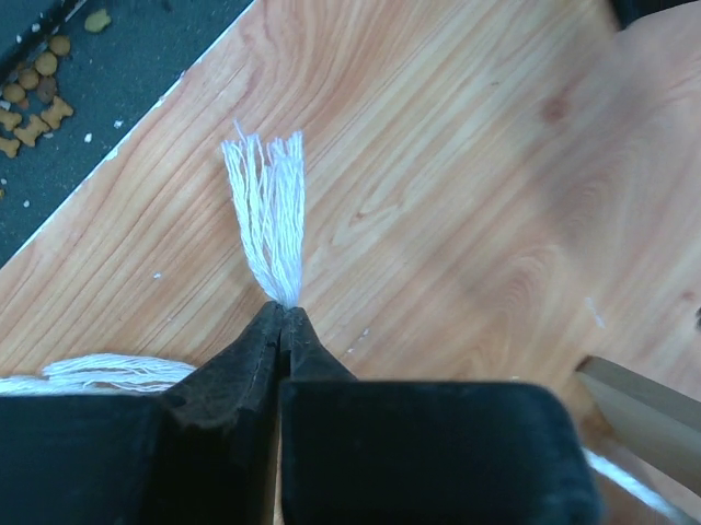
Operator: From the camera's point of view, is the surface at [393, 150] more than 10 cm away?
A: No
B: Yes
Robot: B
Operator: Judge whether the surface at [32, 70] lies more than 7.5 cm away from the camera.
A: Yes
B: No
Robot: A
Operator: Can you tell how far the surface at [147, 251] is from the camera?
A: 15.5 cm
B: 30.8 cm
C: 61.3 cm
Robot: A
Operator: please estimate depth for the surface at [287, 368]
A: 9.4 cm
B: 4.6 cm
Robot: A
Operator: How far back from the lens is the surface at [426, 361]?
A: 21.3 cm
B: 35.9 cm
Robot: A
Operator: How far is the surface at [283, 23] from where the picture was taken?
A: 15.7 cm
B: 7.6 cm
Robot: A
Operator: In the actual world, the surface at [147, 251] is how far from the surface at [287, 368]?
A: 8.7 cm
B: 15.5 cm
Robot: A
